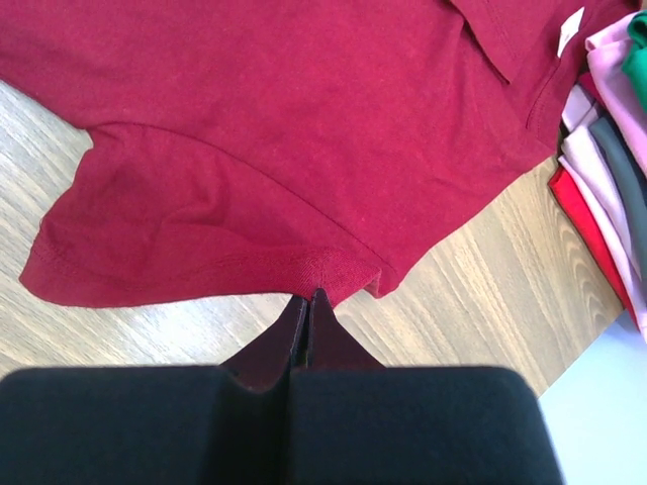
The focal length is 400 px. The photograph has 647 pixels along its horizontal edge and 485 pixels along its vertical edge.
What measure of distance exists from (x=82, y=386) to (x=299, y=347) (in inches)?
2.70

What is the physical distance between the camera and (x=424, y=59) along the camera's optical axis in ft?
0.866

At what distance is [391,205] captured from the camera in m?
0.283

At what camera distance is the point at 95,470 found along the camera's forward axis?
0.096 ft

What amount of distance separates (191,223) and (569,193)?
1.021 ft

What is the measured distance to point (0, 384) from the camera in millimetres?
34

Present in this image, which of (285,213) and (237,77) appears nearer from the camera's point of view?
(237,77)

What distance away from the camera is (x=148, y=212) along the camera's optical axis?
0.730 feet

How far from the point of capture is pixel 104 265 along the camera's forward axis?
0.219m

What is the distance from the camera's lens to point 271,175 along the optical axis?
0.244 meters

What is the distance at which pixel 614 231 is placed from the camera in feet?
1.152

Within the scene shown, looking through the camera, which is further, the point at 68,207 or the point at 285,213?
the point at 285,213

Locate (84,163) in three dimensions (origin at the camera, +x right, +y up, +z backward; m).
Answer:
(-0.124, 0.042, -0.202)

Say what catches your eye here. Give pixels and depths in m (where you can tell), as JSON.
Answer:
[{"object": "small white neck label", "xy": [571, 30], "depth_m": 0.298}, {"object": "sleeve", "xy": [313, 273]}]

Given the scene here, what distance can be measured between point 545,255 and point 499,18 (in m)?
0.207

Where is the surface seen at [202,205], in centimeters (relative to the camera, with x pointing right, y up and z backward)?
(-7.2, 2.3, -23.1)

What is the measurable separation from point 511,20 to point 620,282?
0.925 feet
